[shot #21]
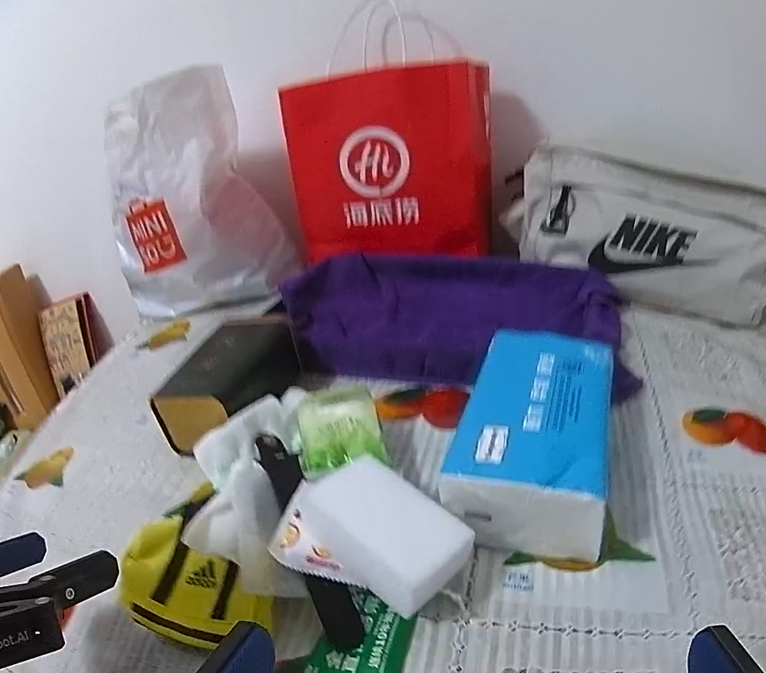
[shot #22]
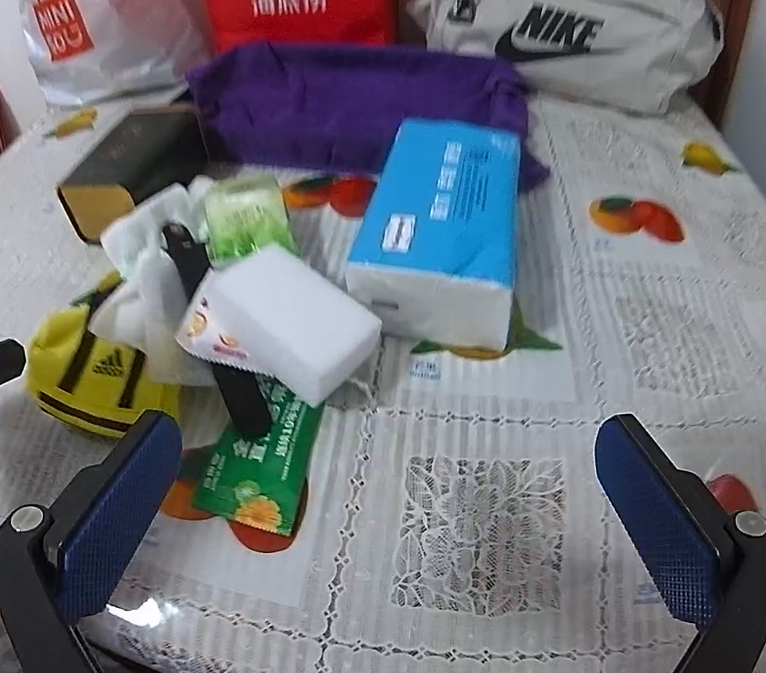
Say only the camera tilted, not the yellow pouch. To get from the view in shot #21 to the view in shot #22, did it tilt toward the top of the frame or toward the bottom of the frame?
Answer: Toward the bottom of the frame
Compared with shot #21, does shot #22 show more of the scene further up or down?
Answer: Down
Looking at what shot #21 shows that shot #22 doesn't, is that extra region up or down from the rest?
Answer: Up
